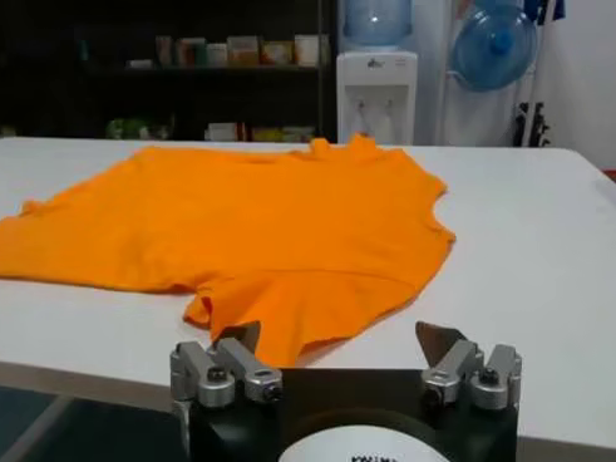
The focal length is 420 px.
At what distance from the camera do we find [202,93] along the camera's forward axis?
2.063 m

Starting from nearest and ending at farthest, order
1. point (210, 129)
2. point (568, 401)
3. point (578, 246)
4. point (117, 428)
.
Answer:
point (568, 401) → point (578, 246) → point (117, 428) → point (210, 129)

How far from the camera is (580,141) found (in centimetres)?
180.8

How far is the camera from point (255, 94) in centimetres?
201.0

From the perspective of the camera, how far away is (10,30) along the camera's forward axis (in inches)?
84.40

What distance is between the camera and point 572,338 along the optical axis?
30.6 cm

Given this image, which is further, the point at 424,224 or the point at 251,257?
the point at 424,224

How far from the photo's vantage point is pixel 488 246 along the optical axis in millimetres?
432

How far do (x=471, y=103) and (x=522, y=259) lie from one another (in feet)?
5.377

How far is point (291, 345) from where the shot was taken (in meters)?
0.305

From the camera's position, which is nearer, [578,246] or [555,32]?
[578,246]

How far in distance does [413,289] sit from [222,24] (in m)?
1.911

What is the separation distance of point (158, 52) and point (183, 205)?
5.739 ft

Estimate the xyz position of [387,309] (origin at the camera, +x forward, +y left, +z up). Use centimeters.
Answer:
(34.0, -6.5, -6.5)

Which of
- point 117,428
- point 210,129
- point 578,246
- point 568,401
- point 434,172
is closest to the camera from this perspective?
point 568,401

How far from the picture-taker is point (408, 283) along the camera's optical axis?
36.6cm

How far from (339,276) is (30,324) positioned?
0.873 ft

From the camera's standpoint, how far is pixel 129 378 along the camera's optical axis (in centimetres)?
29.1

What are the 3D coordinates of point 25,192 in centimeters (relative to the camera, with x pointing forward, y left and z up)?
(64.3, 43.1, 5.8)

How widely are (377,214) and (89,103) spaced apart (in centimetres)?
220.1

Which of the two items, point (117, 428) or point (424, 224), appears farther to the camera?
point (117, 428)

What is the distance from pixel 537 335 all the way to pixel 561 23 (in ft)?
5.979

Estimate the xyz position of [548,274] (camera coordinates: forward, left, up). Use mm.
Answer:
(381, -226, -41)
